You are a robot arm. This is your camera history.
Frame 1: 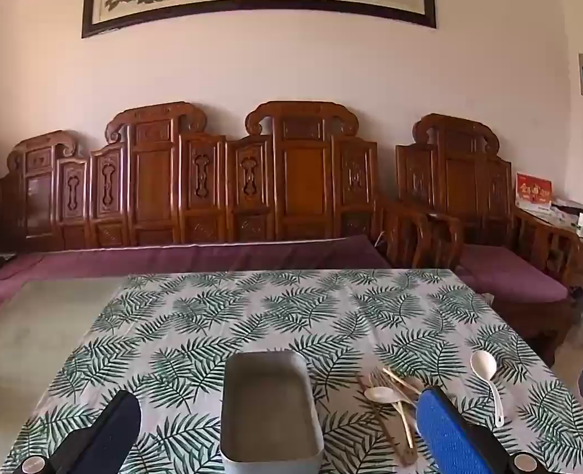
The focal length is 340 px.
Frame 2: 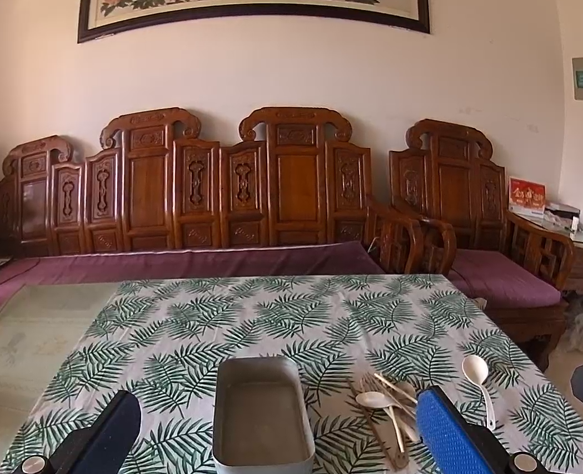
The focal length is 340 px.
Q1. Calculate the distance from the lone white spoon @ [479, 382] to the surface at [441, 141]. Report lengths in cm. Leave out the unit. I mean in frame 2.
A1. 140.1

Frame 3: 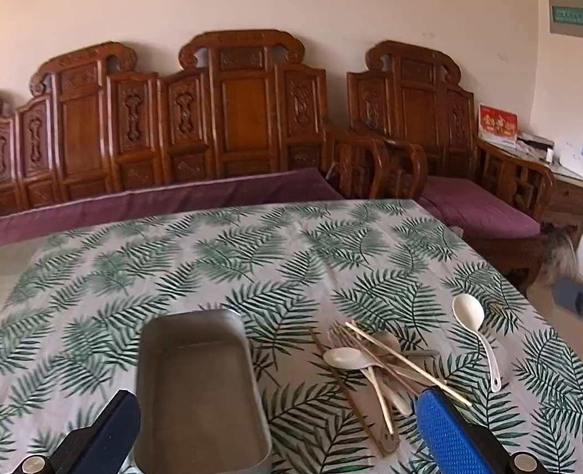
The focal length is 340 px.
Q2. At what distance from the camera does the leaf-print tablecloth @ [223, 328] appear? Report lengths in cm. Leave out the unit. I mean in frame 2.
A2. 68.7

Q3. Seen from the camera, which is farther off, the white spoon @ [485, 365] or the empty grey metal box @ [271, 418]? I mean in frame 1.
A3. white spoon

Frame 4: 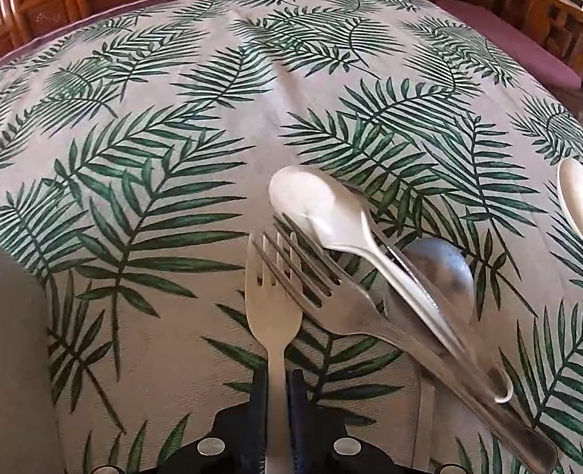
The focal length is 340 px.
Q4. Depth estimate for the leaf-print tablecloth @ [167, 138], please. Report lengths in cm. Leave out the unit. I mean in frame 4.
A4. 20.4

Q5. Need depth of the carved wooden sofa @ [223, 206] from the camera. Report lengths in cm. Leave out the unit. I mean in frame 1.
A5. 155.9

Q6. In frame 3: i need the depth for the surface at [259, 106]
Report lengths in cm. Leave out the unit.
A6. 137.1

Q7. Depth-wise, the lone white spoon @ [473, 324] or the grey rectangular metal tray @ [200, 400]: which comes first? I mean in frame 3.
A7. grey rectangular metal tray

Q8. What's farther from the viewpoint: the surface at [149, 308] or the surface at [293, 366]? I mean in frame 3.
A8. surface at [149, 308]

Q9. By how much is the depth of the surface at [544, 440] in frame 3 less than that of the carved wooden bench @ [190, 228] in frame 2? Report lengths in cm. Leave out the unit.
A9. 128.9

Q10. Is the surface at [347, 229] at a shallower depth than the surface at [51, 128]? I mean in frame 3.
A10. Yes.

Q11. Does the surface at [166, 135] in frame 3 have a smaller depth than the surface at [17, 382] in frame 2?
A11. No.

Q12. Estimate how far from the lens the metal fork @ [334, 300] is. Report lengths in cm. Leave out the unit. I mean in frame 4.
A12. 14.5

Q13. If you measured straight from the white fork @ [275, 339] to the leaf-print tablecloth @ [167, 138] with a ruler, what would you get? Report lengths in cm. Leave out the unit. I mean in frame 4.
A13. 14.6

